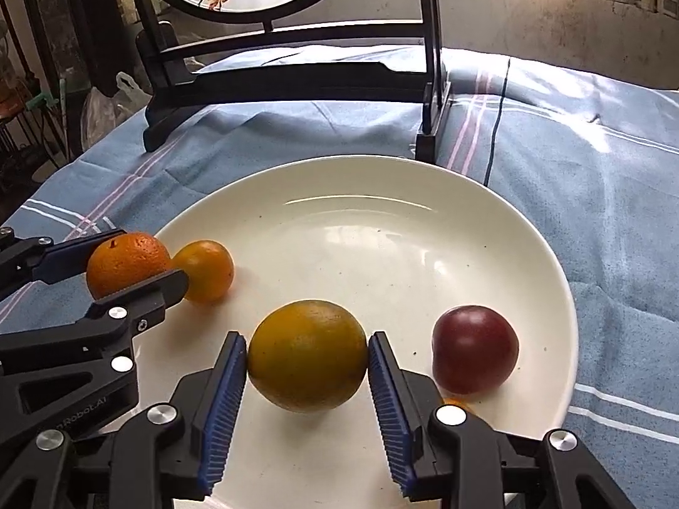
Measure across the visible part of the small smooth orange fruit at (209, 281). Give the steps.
Actual size ~ 3.9 cm
Edge pixels: (194, 241), (218, 303)
Size in the image = sqrt((218 - 194)**2 + (303 - 241)**2) = 66 px
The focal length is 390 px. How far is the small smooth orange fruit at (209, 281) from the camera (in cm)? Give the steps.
Depth = focal length * actual size / size in the image = 390 * 3.9 / 66 = 23.0 cm
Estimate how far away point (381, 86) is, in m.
0.350
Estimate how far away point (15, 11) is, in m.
1.277
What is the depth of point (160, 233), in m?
0.249
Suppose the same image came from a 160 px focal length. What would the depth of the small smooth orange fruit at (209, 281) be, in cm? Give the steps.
Depth = focal length * actual size / size in the image = 160 * 3.9 / 66 = 9.5 cm
